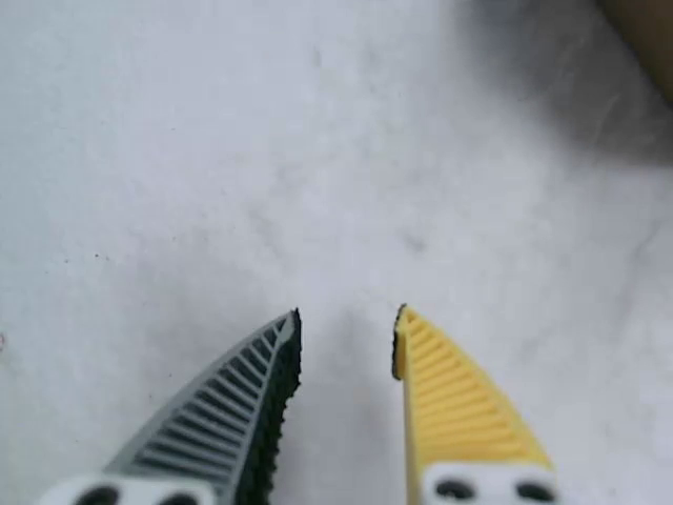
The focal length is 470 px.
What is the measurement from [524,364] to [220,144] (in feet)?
0.54

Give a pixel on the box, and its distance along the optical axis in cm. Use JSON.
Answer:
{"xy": [644, 32], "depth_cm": 15.8}

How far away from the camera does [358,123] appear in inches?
8.11

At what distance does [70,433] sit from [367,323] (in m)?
0.16

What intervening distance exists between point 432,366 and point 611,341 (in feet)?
0.26

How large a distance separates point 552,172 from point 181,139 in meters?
0.17

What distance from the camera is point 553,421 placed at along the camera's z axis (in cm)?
15.5

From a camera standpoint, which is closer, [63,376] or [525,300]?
[525,300]

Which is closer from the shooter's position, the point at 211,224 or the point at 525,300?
the point at 525,300

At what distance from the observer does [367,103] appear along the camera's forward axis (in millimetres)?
206

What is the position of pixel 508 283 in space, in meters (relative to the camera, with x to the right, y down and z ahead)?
(0.061, 0.011, 0.170)

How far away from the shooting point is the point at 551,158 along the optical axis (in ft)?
0.57

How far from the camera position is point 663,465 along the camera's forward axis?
0.466ft

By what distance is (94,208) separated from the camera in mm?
253

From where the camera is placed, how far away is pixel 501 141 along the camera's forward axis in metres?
0.18

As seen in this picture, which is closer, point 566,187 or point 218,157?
point 566,187

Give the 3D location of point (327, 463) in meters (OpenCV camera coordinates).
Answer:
(-0.004, 0.079, 0.180)

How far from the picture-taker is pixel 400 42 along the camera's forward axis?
0.21m
